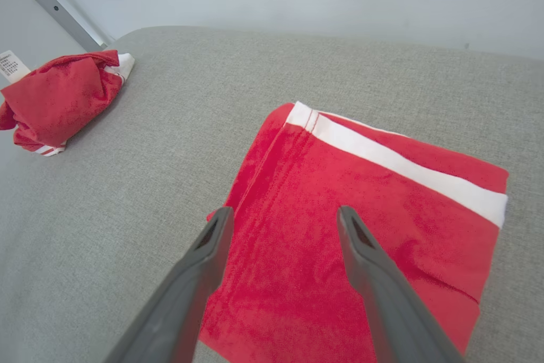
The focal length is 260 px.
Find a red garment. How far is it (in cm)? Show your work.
Location: (59, 97)
Endpoints: (41, 66), (79, 129)
Apparent size = √((79 - 41)² + (129 - 66)²) = 74 px
Actual size ≈ 8.2 cm
Depth = focal length · actual size / apparent size = 260 · 8.2 / 74 = 28.8 cm
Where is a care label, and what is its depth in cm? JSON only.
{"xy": [11, 68], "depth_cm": 27.2}
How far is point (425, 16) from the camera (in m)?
0.355
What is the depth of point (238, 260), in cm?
15.5
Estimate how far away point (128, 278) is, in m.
0.208
